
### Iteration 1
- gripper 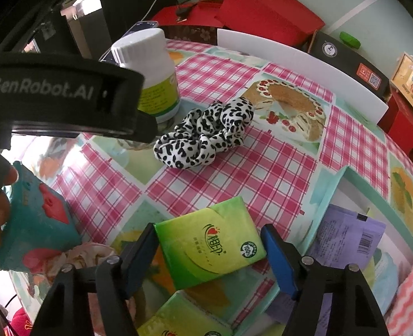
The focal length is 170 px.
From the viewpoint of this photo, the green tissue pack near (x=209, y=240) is 99 mm away.

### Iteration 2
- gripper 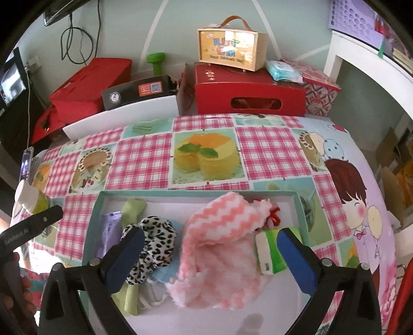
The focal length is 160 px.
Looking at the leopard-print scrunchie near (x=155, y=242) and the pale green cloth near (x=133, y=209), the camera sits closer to the leopard-print scrunchie.

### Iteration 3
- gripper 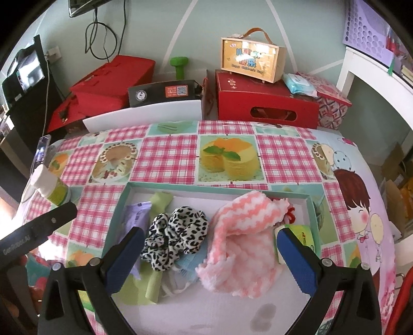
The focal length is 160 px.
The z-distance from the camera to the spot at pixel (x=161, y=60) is 487 mm.

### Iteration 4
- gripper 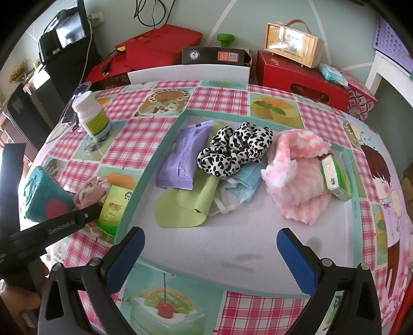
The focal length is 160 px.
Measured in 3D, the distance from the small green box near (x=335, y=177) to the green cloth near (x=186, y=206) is 189 mm.
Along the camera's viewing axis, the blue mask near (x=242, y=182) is 183 mm out.
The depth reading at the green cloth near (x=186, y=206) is 185 mm.
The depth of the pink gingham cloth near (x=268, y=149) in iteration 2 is 269 mm.
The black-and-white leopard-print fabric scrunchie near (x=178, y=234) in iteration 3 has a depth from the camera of 169 mm.
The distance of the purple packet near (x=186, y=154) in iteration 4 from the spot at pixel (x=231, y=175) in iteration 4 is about 59 mm.
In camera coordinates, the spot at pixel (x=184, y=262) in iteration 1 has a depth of 93 mm.
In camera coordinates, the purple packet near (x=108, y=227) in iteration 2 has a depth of 169 mm.
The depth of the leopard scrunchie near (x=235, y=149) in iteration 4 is 183 mm.
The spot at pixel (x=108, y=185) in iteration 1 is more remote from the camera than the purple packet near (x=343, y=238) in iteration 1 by 60 mm.
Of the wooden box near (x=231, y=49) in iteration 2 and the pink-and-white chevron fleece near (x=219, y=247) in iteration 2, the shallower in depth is the pink-and-white chevron fleece.
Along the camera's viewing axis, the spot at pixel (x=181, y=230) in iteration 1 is 103 mm out.
